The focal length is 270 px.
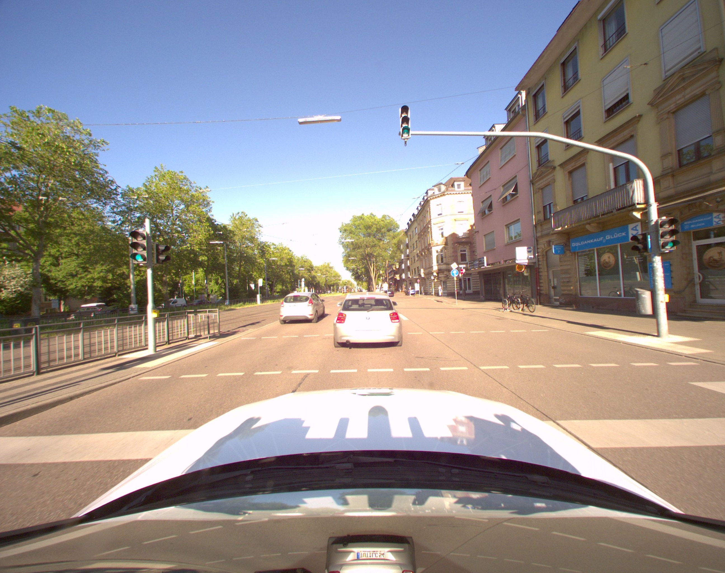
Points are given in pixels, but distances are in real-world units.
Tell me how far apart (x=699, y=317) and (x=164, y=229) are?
4823 centimetres

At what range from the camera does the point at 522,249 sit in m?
17.7

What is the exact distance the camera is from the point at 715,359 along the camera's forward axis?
5165 mm

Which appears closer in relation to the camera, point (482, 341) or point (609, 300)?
point (482, 341)

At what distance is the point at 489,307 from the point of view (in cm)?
1803

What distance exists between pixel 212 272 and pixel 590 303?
53.6 metres

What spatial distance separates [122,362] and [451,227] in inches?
1612

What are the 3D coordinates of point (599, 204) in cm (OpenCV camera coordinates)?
(1037, -353, 1214)

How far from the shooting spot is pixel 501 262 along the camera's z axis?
2242cm

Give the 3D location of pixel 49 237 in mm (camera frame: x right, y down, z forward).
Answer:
(-29233, -4340, 24921)

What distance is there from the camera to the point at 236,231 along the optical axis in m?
46.0

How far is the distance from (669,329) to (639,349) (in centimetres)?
310

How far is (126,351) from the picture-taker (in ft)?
23.6

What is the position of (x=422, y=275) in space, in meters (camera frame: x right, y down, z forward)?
(10.09, -1.67, 50.10)

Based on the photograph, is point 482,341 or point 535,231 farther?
point 535,231

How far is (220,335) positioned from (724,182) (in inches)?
667

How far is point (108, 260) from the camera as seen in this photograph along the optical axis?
29.7 m

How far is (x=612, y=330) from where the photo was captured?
8.25 meters

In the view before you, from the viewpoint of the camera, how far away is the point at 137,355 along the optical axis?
266 inches

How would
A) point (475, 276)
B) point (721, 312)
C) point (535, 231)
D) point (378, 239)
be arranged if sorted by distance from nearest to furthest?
point (721, 312) < point (535, 231) < point (475, 276) < point (378, 239)

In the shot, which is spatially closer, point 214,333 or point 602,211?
point 214,333

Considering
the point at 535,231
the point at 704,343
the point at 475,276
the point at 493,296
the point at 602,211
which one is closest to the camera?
the point at 704,343

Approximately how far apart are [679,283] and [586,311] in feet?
10.9
